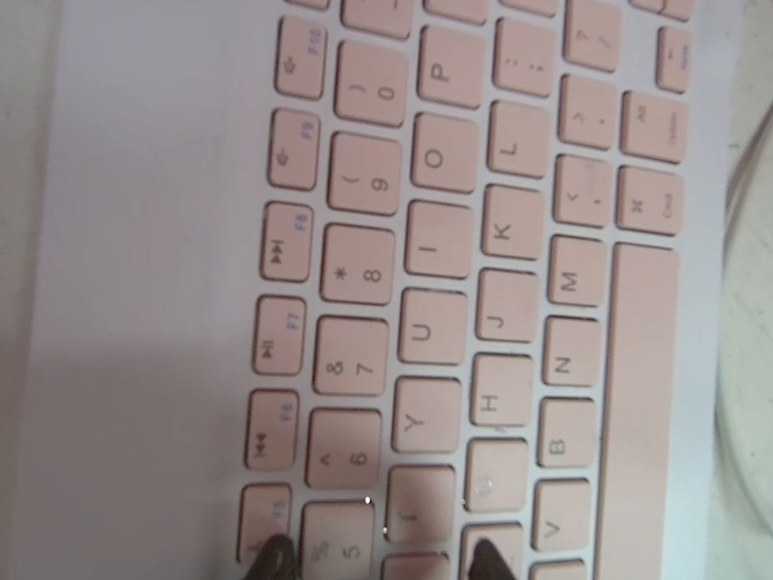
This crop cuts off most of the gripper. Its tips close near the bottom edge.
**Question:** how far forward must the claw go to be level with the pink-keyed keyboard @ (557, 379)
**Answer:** About 24 millimeters

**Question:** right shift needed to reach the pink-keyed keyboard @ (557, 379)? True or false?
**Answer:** True

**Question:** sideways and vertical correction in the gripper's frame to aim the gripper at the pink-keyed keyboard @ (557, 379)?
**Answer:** 38 millimeters right, 22 millimeters up

